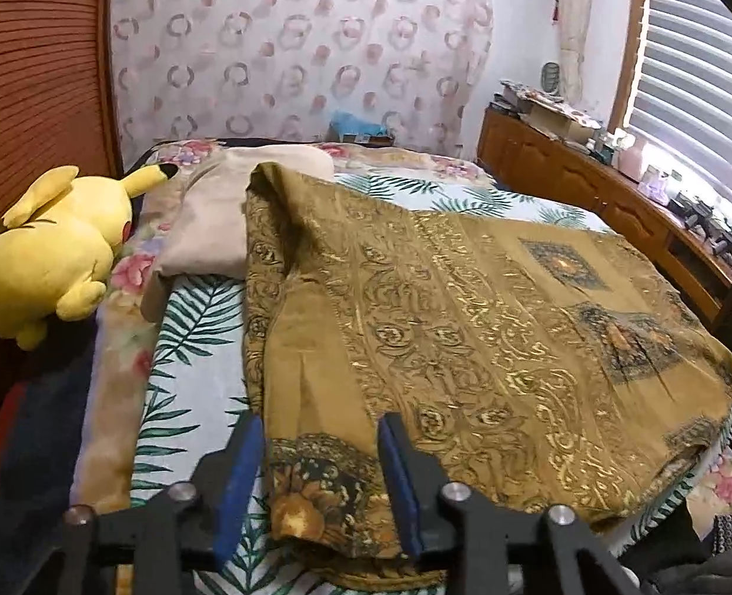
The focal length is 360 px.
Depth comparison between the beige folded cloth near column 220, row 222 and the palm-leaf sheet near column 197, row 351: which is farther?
the beige folded cloth
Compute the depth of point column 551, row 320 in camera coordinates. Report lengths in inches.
11 inches
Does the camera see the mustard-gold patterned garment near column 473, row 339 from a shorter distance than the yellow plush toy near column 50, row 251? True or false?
true
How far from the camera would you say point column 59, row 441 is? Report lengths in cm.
33 centimeters
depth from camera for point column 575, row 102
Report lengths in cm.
175 centimeters
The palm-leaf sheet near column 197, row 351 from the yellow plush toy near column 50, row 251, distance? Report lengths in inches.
15 inches
